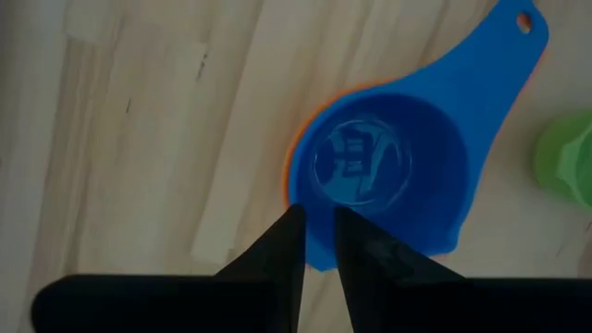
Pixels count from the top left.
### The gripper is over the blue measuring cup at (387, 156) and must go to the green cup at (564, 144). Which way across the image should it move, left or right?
right

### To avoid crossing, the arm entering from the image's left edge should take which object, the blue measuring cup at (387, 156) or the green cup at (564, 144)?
the blue measuring cup

